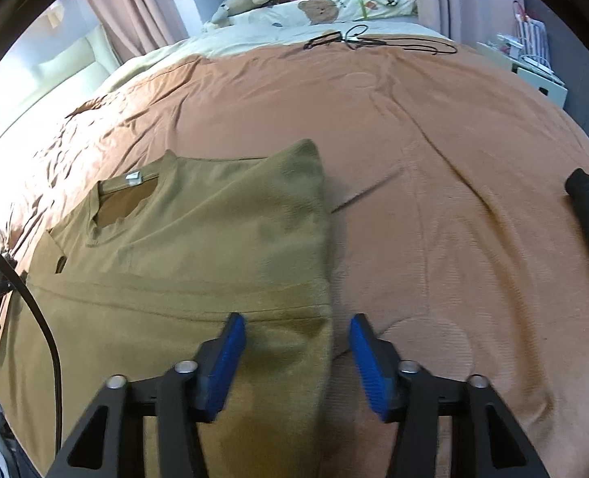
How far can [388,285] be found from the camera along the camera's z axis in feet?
0.51

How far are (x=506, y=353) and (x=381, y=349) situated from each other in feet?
0.35

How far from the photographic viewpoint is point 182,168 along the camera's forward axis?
24.6 cm

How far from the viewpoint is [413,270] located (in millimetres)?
158

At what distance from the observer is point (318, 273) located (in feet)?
0.50

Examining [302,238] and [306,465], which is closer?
[306,465]

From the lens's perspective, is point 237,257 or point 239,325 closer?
point 239,325

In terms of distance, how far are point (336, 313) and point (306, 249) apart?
4.4cm

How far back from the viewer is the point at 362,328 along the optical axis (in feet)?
0.34

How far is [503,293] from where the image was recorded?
13.1cm

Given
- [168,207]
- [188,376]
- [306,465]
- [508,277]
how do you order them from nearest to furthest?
[188,376] → [306,465] → [508,277] → [168,207]

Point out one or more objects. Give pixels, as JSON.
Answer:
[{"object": "black cord", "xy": [50, 342]}]

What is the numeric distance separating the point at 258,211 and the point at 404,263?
106 mm

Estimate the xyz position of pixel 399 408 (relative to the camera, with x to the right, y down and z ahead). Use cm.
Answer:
(3.1, 4.9, 5.9)

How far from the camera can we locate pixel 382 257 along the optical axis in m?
0.17

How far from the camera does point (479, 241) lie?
156 millimetres

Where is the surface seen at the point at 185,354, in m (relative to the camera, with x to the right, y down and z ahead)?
(-0.064, 0.066, 0.130)

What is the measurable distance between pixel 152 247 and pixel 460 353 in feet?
0.76
